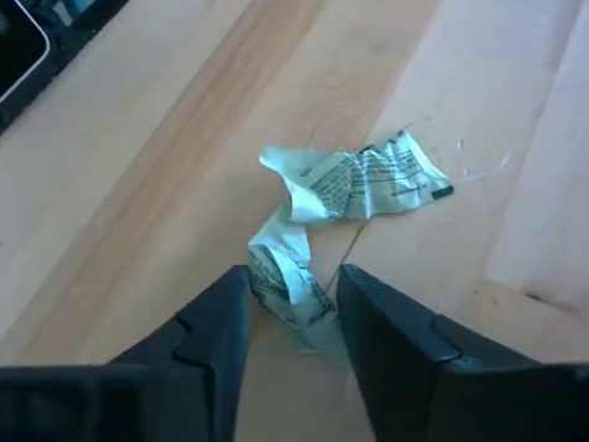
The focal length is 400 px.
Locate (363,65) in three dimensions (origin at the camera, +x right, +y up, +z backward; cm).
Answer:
(2.4, 5.6, -14.5)

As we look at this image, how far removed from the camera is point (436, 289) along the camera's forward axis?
0.349 ft

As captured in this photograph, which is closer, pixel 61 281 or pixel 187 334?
pixel 187 334

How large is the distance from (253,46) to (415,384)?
0.136 meters

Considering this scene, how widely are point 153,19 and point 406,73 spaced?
0.114 meters

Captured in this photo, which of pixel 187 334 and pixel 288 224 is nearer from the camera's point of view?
pixel 187 334

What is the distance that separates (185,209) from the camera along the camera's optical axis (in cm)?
12.7

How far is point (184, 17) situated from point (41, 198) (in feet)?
0.321

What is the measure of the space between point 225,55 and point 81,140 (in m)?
0.065

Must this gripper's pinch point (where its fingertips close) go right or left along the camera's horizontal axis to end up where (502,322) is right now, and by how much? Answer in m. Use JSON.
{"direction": "right", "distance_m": 0.048}

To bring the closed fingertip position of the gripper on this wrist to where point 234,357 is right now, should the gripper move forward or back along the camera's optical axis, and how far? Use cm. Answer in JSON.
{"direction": "back", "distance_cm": 3.1}

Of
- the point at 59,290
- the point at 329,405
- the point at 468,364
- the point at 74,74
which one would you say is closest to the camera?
the point at 468,364

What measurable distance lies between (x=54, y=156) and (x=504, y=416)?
157 millimetres

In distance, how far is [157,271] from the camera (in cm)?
11.8

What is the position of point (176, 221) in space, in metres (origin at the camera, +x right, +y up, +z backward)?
(-0.038, 0.000, -0.125)

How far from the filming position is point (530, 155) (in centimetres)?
12.1

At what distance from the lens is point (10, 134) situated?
15.3 centimetres

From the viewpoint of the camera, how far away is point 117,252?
123 millimetres

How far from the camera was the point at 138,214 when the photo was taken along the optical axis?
5.05 inches

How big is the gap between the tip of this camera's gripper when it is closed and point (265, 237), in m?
0.017

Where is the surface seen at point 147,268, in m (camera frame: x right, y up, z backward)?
(-0.045, -0.014, -0.119)

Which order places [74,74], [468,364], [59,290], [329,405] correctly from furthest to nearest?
[74,74]
[59,290]
[329,405]
[468,364]

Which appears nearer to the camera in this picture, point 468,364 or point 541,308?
point 468,364

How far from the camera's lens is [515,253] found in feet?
0.356

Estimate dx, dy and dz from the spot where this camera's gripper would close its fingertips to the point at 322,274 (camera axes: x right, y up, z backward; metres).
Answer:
(0.005, 0.004, -0.001)

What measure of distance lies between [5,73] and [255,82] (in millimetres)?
102

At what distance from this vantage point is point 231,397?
0.077m
